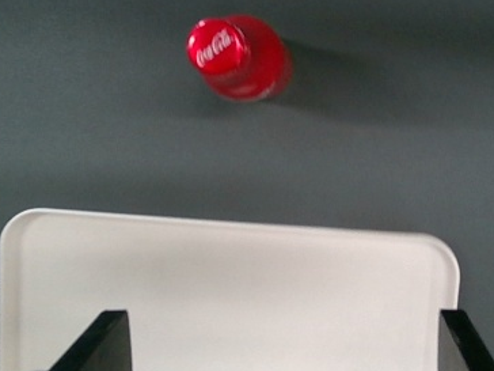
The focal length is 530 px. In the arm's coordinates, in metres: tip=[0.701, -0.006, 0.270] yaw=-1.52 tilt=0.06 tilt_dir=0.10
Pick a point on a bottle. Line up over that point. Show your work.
Bottle: at (238, 53)
Where the gripper would land: (303, 181)
Error right in the image ≈ -0.025 m
Error up in the image ≈ 0.087 m
Image right, in the arm's axes = (cos(yaw), sin(yaw)) = (cos(-1.52), sin(-1.52)) = (0.051, -0.999)
Image up, in the arm's axes = (-sin(yaw), cos(yaw)) = (0.999, 0.051)
Move = error right * image right + error up * image up = -0.025 * (0.051, -0.999) + 0.087 * (0.999, 0.051) = (0.086, 0.029) m
Goal = tip + move = (0.701, -0.006) + (0.086, 0.029) = (0.787, 0.023) m
Distance to move = sqrt(0.086^2 + 0.029^2) = 0.091 m
Lined up to begin with (within 0.02 m)? 0.091 >= 0.02, so no
